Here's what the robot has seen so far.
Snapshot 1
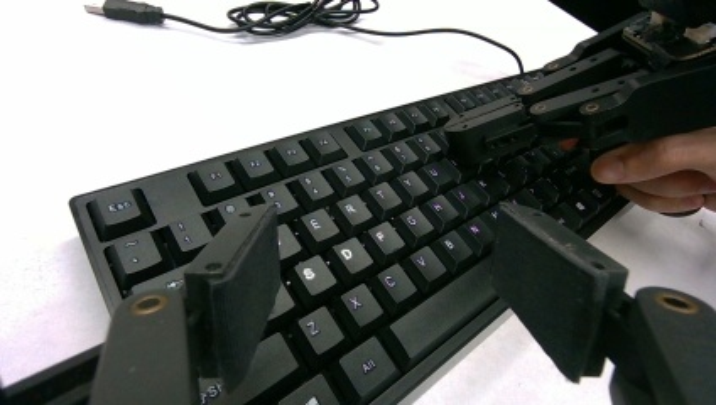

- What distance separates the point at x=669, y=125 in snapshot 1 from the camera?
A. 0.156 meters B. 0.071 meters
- A. 0.156 meters
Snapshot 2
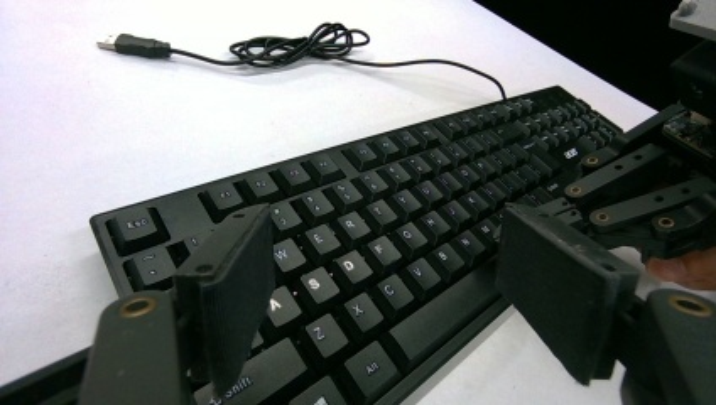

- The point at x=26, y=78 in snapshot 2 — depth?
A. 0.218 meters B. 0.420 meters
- A. 0.218 meters
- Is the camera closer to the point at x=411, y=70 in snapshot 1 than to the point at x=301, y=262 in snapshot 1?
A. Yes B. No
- B. No
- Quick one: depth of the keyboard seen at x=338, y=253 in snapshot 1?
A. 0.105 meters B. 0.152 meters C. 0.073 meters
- B. 0.152 meters
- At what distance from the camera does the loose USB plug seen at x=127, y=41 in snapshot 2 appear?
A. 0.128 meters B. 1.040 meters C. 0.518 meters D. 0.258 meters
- D. 0.258 meters
